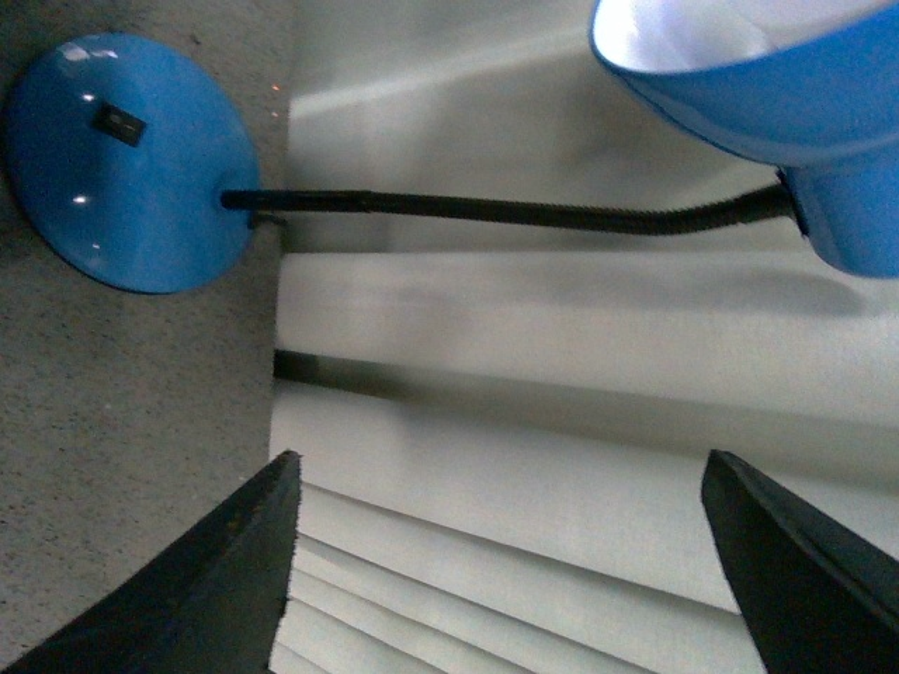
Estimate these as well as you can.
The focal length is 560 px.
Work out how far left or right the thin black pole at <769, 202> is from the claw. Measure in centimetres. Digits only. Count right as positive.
10.0
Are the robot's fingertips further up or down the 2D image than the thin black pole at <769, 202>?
down
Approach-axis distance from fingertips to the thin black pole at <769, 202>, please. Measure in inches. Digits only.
4.4
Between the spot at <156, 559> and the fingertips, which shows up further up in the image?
the fingertips
